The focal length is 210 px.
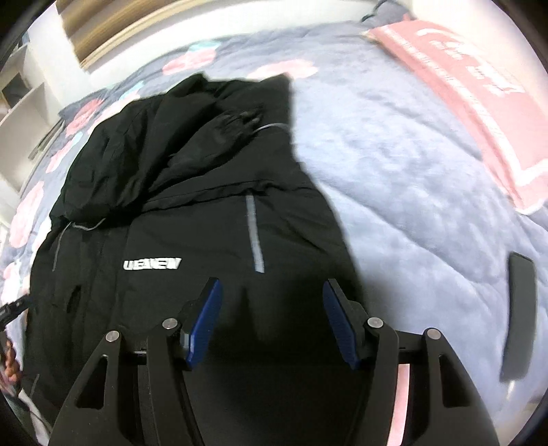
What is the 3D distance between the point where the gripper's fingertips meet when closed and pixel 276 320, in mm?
38

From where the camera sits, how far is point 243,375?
0.425ft

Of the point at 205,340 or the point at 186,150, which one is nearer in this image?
the point at 205,340

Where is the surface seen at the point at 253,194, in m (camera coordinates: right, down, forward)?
(-0.019, -0.034, 0.207)

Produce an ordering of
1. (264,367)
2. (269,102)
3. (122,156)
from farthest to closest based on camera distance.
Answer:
(269,102)
(122,156)
(264,367)

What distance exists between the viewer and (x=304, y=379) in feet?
0.405

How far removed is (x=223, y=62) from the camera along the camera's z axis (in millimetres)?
488

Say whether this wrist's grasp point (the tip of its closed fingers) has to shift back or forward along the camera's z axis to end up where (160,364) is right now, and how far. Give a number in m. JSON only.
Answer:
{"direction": "back", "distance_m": 0.077}

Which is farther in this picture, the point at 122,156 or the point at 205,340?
the point at 122,156

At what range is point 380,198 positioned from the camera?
0.202 metres

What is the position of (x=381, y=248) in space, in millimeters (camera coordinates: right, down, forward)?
(101, 18, 176)

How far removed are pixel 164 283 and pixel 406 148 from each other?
329 millimetres

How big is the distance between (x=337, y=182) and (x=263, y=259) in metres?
0.120

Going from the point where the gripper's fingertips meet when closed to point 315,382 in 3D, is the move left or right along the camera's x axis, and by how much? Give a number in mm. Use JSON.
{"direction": "right", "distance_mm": 30}

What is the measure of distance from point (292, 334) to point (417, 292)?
11.5 centimetres

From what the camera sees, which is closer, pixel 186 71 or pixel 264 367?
pixel 264 367

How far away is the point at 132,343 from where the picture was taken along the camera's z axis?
0.063 meters

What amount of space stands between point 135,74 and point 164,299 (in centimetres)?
101.8

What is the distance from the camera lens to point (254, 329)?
0.483ft

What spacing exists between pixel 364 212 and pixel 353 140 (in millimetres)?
111

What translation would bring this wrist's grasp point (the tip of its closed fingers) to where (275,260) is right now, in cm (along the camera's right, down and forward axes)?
(0.1, -1.0, 4.3)

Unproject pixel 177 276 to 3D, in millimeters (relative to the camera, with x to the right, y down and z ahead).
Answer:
(-86, 44, 176)

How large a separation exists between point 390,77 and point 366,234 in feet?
1.415

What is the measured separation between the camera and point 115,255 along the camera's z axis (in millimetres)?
200

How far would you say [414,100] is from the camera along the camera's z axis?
0.287 metres

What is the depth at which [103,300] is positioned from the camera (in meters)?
0.172

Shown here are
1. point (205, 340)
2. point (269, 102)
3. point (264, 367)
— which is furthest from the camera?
point (269, 102)
